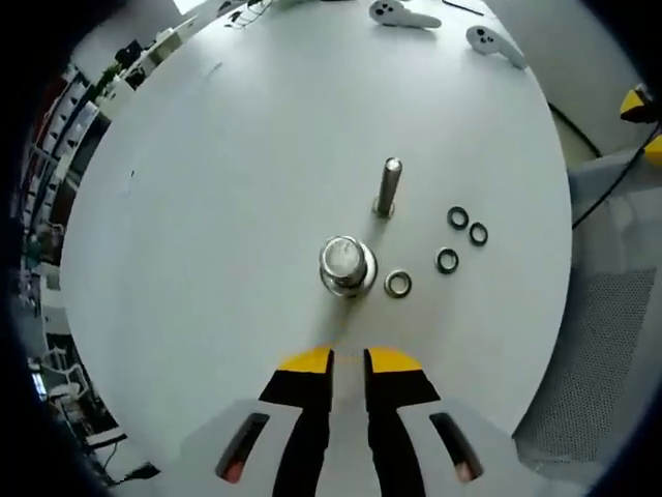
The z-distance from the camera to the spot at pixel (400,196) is 16.4 centimeters.
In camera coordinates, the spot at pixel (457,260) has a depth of 15.0 centimeters.
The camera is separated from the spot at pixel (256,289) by 16.0 centimeters.
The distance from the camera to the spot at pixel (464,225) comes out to 15.6 centimeters.
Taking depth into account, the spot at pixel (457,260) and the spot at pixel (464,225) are 3.0 centimeters apart.
